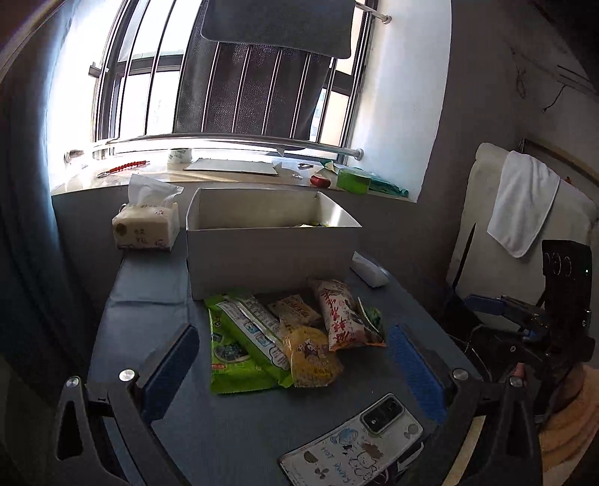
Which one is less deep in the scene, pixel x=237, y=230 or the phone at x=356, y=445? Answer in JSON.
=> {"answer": "phone at x=356, y=445"}
